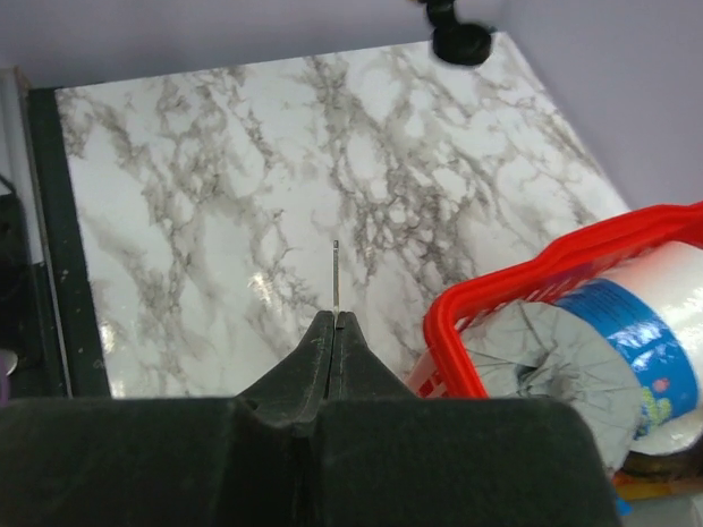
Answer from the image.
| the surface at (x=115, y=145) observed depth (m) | 0.543 |
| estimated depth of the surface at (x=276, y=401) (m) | 0.077 |
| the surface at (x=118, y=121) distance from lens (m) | 0.558 |
